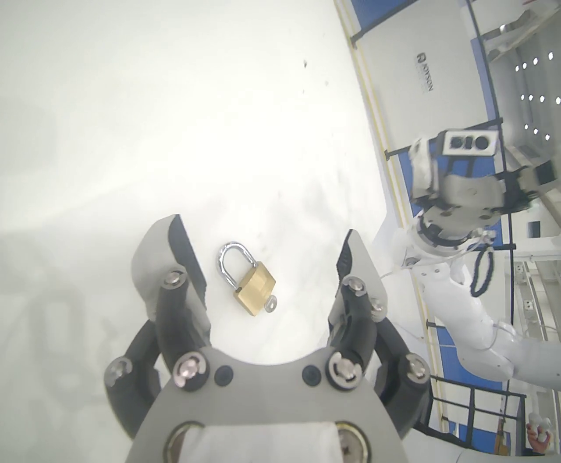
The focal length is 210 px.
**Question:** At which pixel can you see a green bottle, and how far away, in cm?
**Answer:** I can't tell, because I don't see any green bottle.

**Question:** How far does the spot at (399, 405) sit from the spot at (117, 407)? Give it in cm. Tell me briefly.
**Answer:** I'd say 9.0 centimeters.

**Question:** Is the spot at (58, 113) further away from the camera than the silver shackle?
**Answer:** No

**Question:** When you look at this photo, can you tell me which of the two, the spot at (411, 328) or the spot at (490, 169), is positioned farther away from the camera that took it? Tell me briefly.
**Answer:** The spot at (411, 328) is further.

